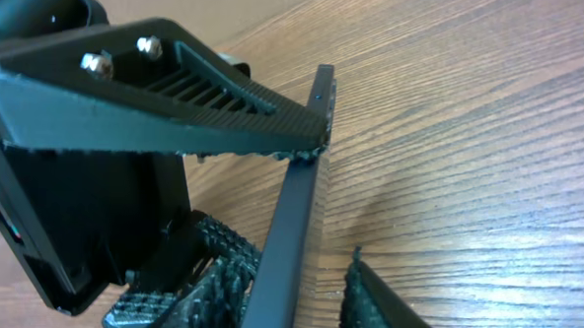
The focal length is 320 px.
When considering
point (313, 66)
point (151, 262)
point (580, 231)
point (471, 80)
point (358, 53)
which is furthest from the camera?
point (313, 66)

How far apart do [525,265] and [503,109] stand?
118 mm

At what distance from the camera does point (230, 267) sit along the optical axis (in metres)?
0.088

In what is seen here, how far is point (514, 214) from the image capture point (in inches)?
8.13

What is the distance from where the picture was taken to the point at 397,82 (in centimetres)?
30.9

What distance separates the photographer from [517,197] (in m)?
0.210

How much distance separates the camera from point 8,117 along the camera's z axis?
7.4 cm

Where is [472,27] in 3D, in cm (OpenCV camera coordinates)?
(16.9, -12.9, 29.4)

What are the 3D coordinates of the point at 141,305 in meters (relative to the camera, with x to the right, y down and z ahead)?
(-0.060, 0.057, 0.128)

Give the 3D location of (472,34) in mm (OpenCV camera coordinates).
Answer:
(167, -120, 290)

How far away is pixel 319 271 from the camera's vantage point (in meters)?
0.257

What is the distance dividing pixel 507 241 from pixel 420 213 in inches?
2.23

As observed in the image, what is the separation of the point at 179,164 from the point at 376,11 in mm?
326

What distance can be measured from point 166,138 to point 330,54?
1.104ft

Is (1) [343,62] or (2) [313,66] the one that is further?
(2) [313,66]

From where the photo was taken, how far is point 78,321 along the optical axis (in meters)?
0.379

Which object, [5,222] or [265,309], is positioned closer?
[265,309]

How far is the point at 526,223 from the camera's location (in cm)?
20.1

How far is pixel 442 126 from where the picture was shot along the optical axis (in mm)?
262

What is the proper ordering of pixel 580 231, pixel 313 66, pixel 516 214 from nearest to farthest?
pixel 580 231 → pixel 516 214 → pixel 313 66

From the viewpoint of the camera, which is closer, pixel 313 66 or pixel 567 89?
pixel 567 89

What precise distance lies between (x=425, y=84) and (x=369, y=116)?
0.058 meters

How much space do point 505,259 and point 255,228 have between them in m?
0.204
